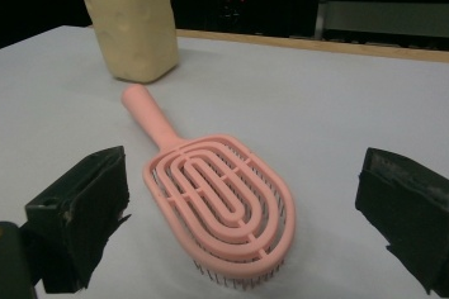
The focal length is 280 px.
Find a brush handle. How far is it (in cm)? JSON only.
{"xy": [138, 101], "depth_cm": 26.8}
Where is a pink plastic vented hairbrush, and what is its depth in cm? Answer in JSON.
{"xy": [222, 195], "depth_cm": 16.8}
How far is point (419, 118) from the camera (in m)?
0.262
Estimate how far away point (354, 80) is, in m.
0.329
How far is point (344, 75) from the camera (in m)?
0.342
